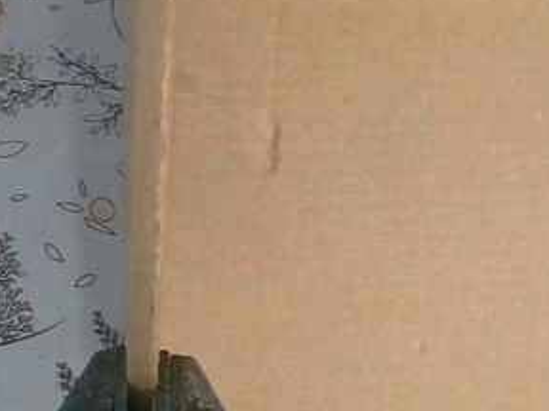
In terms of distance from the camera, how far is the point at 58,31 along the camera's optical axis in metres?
0.236

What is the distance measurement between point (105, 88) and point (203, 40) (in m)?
0.072

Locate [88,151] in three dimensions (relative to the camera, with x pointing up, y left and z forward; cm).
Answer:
(1.6, 5.5, 23.6)

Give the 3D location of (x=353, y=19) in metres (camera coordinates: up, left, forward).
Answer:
(0.040, -0.016, 0.188)

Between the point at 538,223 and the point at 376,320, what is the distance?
46 mm

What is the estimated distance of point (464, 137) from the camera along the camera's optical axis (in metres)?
0.198

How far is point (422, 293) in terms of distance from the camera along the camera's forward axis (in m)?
0.199

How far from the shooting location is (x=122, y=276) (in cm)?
23.6

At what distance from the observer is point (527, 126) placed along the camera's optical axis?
203 mm

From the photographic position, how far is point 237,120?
0.182 meters

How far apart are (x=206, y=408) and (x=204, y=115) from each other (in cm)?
8.6

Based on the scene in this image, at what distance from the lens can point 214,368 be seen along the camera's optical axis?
0.185 m

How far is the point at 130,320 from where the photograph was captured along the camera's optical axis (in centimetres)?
11.8

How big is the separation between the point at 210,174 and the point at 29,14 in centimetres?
9.0

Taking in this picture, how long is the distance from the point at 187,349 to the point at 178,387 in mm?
67

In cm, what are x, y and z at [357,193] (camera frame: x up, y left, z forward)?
(0.2, -1.8, 19.2)

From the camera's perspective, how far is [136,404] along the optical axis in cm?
11.2

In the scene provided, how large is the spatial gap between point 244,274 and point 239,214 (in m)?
0.014
